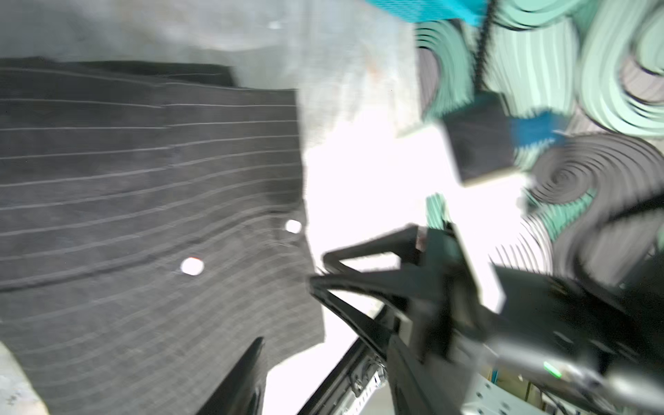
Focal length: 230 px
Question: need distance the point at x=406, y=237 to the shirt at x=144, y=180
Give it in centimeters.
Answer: About 18.1 cm, straight-line.

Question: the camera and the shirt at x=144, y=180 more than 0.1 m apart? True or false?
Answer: True

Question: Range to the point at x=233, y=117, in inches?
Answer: Around 7.7 in.

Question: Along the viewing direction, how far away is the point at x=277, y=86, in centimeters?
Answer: I'd say 25.2 cm.

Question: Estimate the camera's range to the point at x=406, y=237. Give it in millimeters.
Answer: The depth is 168 mm.

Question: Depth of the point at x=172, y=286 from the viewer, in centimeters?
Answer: Estimated at 17.0 cm.

